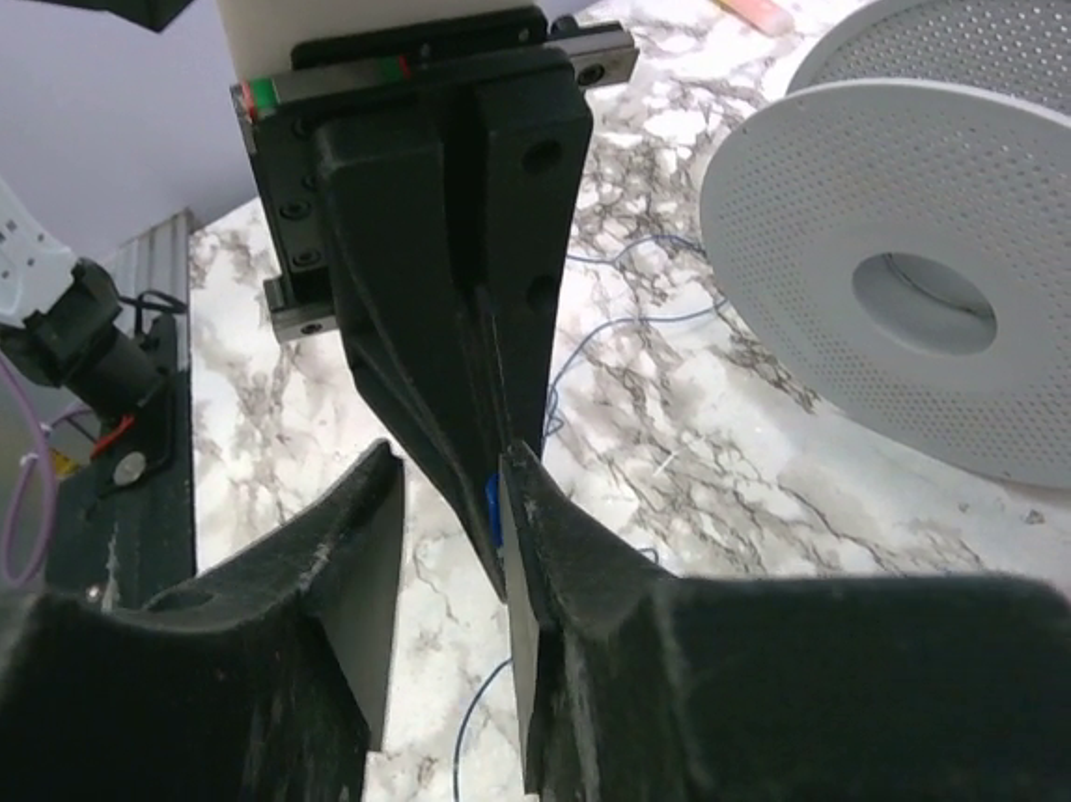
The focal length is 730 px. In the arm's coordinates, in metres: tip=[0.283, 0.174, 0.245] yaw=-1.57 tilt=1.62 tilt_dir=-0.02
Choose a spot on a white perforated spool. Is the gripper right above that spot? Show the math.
White perforated spool: at (853, 172)
Spot straight below the gripper: (664, 757)
Offset right in the image: about 0.122 m
Offset up in the image: about 0.134 m
Image right, in the arm's axes = (cos(yaw), sin(yaw)) = (cos(-1.57), sin(-1.57)) = (0.001, -1.000)
Image up, in the arm's axes = (-sin(yaw), cos(yaw)) = (1.000, 0.001)
Move = offset right * image right + offset up * image up = 0.122 * (0.001, -1.000) + 0.134 * (1.000, 0.001) = (0.134, -0.122) m
Target = tip + move = (0.283, 0.174) + (0.134, -0.122) = (0.417, 0.052) m
Distance to move = sqrt(0.134^2 + (-0.122)^2) = 0.181 m
Lined up (within 0.02 m)? 0.181 >= 0.02, so no
